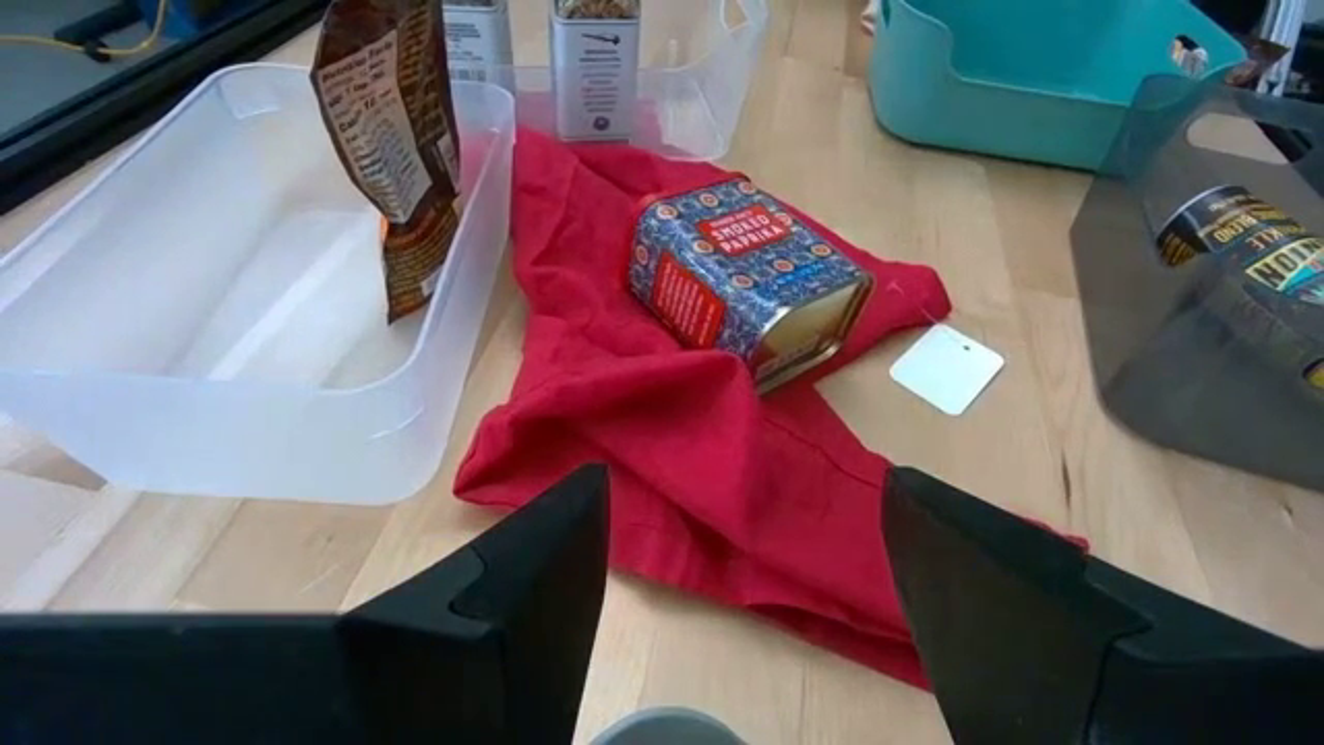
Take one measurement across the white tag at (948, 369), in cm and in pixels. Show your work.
Actual size ~ 3.6 cm
Edge pixels: (911, 344), (981, 391)
Apparent size = sqrt((981 - 911)**2 + (391 - 344)**2) = 84 px
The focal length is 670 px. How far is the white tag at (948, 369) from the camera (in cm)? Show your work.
Distance from the camera = focal length * actual size / apparent size = 670 * 3.6 / 84 = 28.7 cm
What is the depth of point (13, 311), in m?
0.202
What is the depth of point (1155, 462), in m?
0.274
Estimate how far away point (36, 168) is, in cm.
32.0
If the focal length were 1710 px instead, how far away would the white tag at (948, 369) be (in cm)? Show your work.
Distance from the camera = focal length * actual size / apparent size = 1710 * 3.6 / 84 = 73.3 cm
